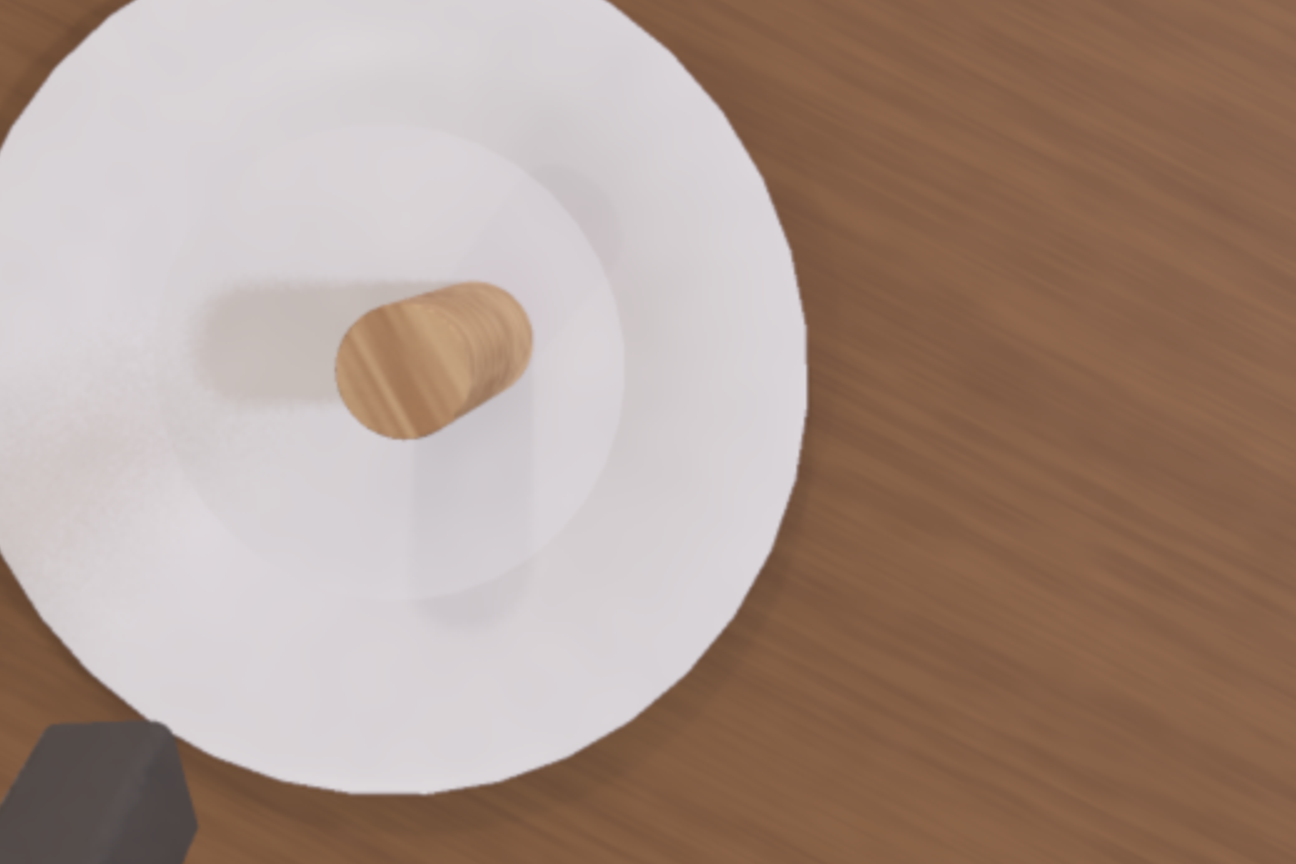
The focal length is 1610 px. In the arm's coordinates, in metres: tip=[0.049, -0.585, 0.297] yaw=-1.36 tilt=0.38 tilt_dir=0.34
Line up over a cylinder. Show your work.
Cylinder: pixel (433, 358)
Going straight down, the gripper lands at: (865, 372)
Error right in the image ≈ -0.078 m
Error up in the image ≈ 0.014 m
Image right, in the arm's axes = (cos(yaw), sin(yaw)) = (cos(-1.36), sin(-1.36)) = (0.209, -0.978)
Image up, in the arm's axes = (-sin(yaw), cos(yaw)) = (0.978, 0.209)
Move = error right × image right + error up × image up = -0.078 × (0.209, -0.978) + 0.014 × (0.978, 0.209) = (-0.003, 0.079) m
Target = tip + move = (0.049, -0.585) + (-0.003, 0.079) = (0.046, -0.506) m
Length of the move = √((-0.003)² + 0.079²) = 0.079 m
Lined up before the move (within 0.02 m)? 0.079 ≥ 0.02, so no
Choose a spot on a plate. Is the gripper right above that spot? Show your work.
Plate: pixel (235, 290)
Going straight down, the gripper lands at: (865, 372)
Error right in the image ≈ -0.136 m
Error up in the image ≈ 0.024 m
Image right, in the arm's axes = (cos(yaw), sin(yaw)) = (cos(-1.36), sin(-1.36)) = (0.209, -0.978)
Image up, in the arm's axes = (-sin(yaw), cos(yaw)) = (0.978, 0.209)
Move = error right × image right + error up × image up = -0.136 × (0.209, -0.978) + 0.024 × (0.978, 0.209) = (-0.005, 0.138) m
Target = tip + move = (0.049, -0.585) + (-0.005, 0.138) = (0.044, -0.447) m
Length of the move = √((-0.005)² + 0.138²) = 0.138 m
Lined up (within 0.02 m)? 0.138 ≥ 0.02, so no
